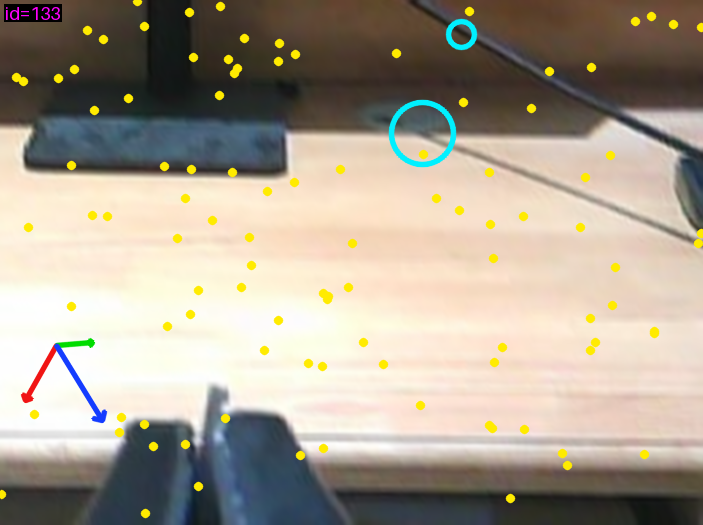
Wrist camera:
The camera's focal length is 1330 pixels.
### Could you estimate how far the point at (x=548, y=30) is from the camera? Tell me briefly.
The camera is 1059mm from the point at (x=548, y=30).

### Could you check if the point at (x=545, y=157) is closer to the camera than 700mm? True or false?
false

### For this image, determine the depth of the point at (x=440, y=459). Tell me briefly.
Around 579mm.

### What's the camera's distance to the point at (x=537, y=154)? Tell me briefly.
Maybe 917mm.

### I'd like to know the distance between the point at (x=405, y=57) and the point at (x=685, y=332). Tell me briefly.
424mm

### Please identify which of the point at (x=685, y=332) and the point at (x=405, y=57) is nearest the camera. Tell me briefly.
The closer one is the point at (x=685, y=332).

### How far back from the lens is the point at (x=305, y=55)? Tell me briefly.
Close to 1039mm.

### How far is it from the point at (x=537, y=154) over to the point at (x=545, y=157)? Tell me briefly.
approx 6mm

